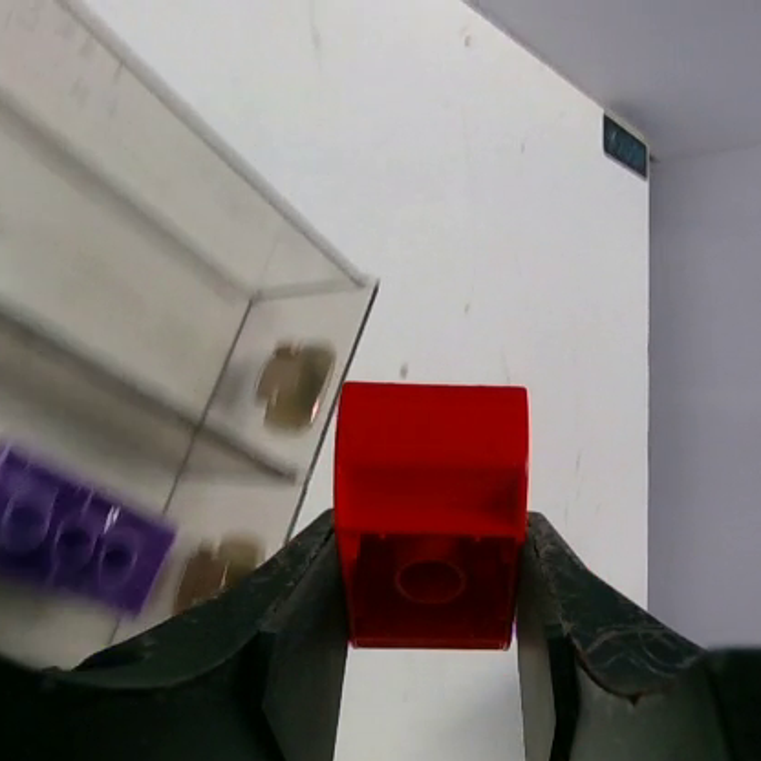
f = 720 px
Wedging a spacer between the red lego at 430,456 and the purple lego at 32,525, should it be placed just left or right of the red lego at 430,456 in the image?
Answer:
Left.
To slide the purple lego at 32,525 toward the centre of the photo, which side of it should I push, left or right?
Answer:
Left.
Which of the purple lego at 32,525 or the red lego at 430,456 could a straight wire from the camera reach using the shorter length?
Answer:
The red lego.
